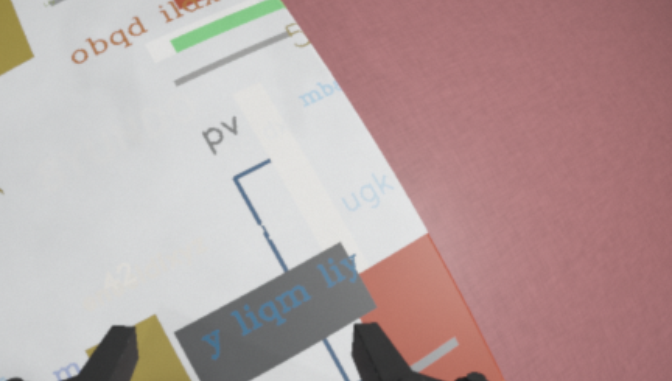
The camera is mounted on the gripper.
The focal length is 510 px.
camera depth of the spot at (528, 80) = 117.2cm
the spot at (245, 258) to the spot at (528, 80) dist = 113.1cm
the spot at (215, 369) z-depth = 19.0cm
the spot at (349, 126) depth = 23.0cm
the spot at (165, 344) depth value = 18.8cm
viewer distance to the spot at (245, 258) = 20.4cm
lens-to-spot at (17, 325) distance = 17.5cm
